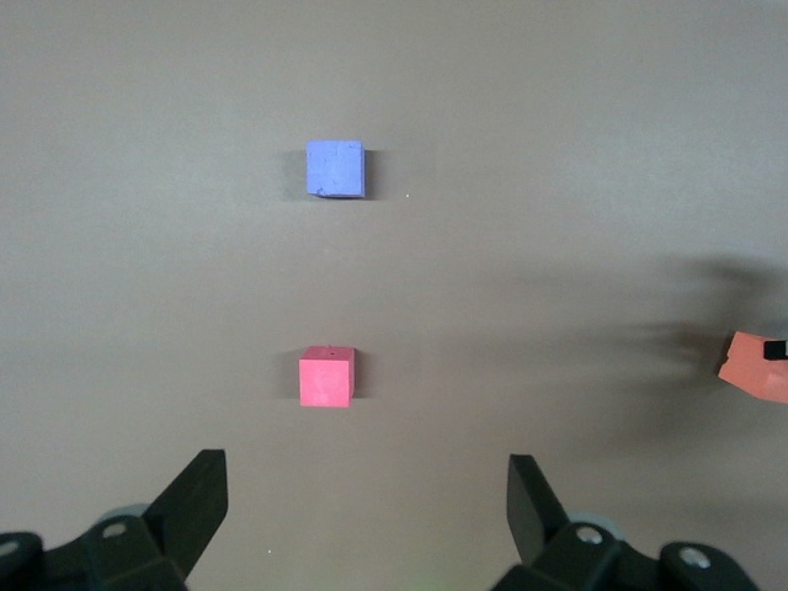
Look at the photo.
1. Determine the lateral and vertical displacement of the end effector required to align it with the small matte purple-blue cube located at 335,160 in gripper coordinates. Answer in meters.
0.060m to the left / 0.185m up
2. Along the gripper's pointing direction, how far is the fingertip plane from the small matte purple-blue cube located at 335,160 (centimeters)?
38.5cm
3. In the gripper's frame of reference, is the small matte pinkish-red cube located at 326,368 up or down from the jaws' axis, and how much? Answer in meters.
0.055m down
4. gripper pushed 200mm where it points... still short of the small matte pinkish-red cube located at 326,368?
Yes
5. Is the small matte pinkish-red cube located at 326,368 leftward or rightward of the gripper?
Left
